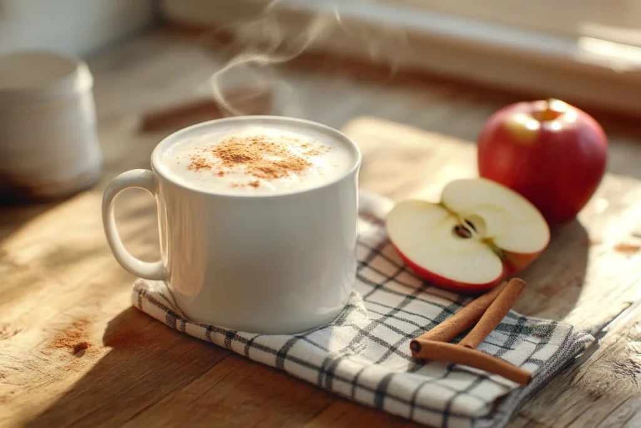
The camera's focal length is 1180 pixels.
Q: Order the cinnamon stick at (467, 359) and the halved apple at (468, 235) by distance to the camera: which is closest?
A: The cinnamon stick
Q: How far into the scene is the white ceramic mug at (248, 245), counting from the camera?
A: 49 cm
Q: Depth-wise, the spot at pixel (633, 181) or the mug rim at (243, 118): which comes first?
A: The mug rim at (243, 118)
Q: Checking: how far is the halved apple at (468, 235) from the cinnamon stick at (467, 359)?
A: 10 cm
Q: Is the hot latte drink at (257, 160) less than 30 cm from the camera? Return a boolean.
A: False
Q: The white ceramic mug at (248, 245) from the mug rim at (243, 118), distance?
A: 8 cm
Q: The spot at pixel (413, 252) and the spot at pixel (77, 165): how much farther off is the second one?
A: 10 cm
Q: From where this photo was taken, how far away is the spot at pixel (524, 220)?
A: 59 cm
